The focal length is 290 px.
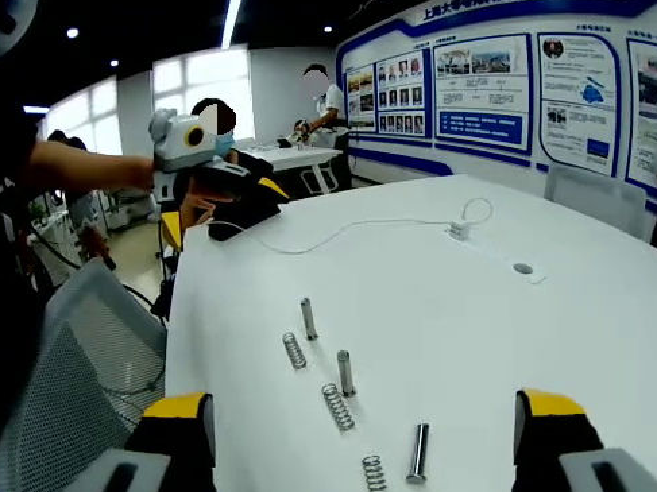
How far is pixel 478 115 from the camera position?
84.17 inches

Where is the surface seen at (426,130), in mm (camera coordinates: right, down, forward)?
(1055, -1309, 2848)

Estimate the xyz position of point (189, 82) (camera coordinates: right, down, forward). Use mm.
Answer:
(-2308, -2614, 3644)

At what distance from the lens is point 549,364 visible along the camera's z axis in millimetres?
237

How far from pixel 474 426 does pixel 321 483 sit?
0.15 metres

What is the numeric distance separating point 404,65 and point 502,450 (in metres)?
3.61

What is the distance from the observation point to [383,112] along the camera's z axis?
349.6cm

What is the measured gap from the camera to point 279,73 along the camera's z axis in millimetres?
4100

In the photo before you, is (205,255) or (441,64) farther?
(441,64)

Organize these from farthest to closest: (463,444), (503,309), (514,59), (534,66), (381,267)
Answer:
(514,59)
(534,66)
(381,267)
(503,309)
(463,444)

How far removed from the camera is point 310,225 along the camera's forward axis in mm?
720

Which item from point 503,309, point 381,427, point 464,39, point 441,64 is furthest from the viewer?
point 441,64

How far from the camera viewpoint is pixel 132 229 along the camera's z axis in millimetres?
3919

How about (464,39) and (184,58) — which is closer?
(464,39)

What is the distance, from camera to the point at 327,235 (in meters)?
0.65

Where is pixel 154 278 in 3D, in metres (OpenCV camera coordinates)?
(-1.654, 0.274, 2.319)

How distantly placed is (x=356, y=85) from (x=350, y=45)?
0.76 meters

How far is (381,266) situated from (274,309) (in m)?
0.20

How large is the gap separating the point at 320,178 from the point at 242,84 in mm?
2984

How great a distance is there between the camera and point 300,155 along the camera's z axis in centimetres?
232.5

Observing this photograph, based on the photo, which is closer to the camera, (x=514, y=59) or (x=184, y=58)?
(x=514, y=59)

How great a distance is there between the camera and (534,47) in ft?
4.36

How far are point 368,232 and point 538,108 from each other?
200.7 cm
